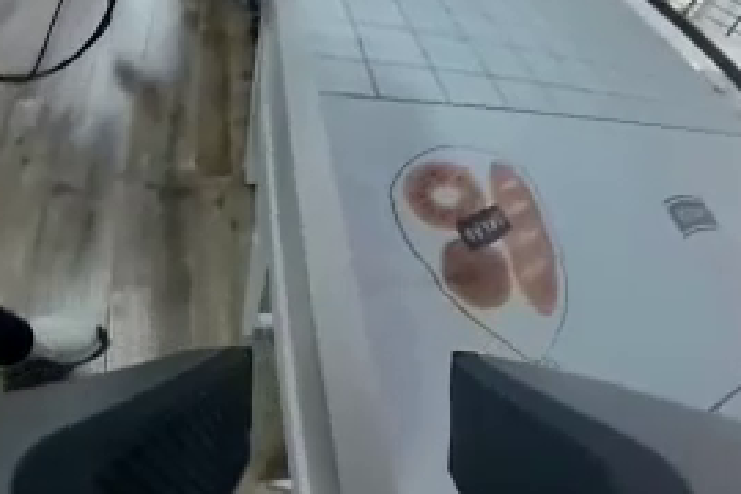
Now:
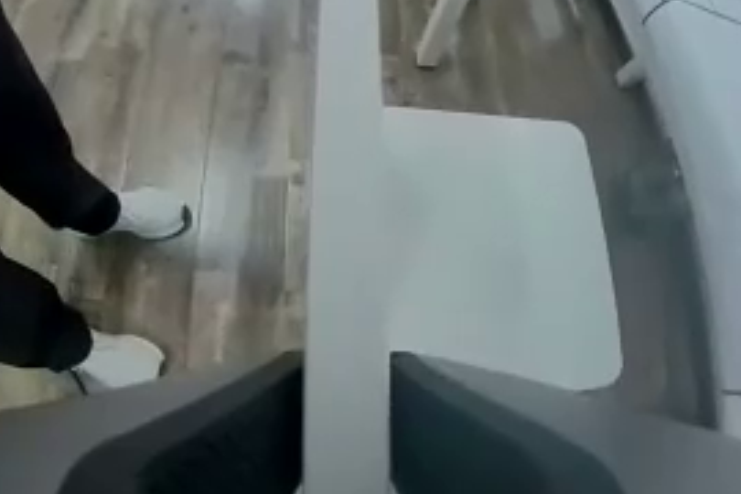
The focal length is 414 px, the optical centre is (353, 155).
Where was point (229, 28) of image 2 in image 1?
[59, 161]
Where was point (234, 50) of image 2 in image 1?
[63, 182]
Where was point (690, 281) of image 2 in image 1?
hidden
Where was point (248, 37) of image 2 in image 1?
[77, 168]
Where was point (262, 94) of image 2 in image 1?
[87, 225]
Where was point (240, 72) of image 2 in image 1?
[66, 203]
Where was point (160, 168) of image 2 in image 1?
out of view
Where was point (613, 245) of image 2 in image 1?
hidden
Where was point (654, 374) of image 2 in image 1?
hidden
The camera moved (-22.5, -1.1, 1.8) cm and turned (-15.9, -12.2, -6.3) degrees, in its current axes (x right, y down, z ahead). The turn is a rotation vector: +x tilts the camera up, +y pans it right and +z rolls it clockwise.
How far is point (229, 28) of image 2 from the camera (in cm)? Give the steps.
In image 1: (59, 161)
Lens distortion: too large to triangulate
Depth by eye ~ 111.4 cm
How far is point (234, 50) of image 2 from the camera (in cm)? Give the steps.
In image 1: (63, 182)
Lens distortion: too large to triangulate
Depth by eye ~ 108.7 cm
